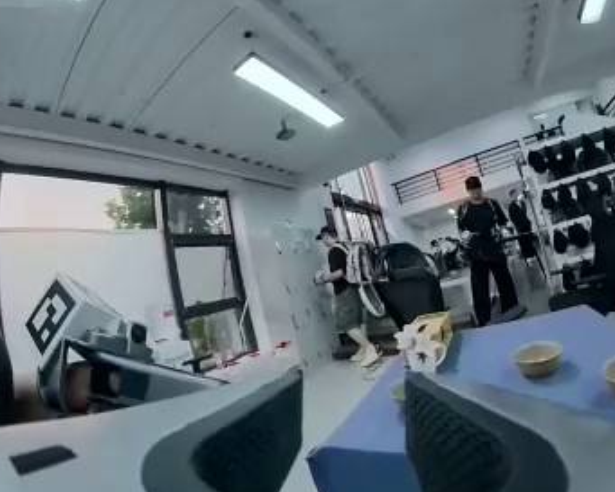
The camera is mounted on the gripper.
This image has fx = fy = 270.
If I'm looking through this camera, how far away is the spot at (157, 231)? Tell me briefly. Roughly 302 centimeters from the viewpoint.
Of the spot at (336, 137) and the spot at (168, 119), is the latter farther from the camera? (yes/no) no
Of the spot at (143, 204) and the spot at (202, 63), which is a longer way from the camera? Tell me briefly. The spot at (143, 204) is further.
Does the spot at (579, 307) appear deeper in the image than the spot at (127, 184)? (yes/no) no
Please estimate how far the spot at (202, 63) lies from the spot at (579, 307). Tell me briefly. Around 281 centimeters.
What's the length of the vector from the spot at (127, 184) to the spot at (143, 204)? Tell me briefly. 29 centimeters
